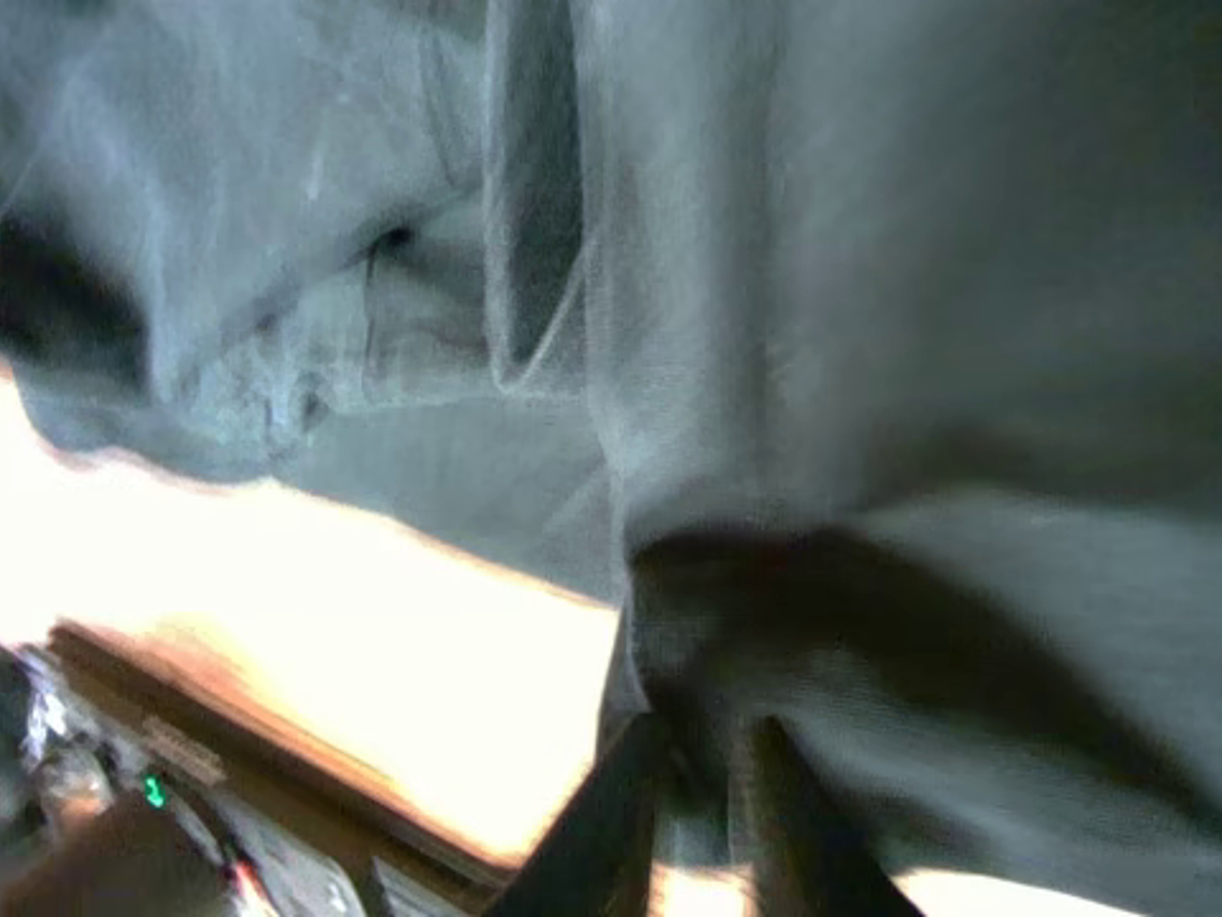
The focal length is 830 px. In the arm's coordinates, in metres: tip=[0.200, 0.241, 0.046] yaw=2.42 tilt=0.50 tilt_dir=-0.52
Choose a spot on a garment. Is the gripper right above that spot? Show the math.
Garment: pixel (986, 296)
Where the gripper would land: (832, 555)
Gap right in the picture ≈ 0.017 m
Gap up in the picture ≈ 0.044 m
Picture right, in the arm's axes = (cos(yaw), sin(yaw)) = (cos(2.42), sin(2.42)) = (-0.751, 0.661)
Picture up, in the arm's axes = (-sin(yaw), cos(yaw)) = (-0.661, -0.751)
Move = gap right × picture right + gap up × picture up = 0.017 × (-0.751, 0.661) + 0.044 × (-0.661, -0.751) = (-0.042, -0.022) m
Target = tip + move = (0.200, 0.241) + (-0.042, -0.022) = (0.158, 0.219) m
Length of the move = √((-0.042)² + (-0.022)²) = 0.047 m
Lined up (within 0.02 m)? 0.047 ≥ 0.02, so no
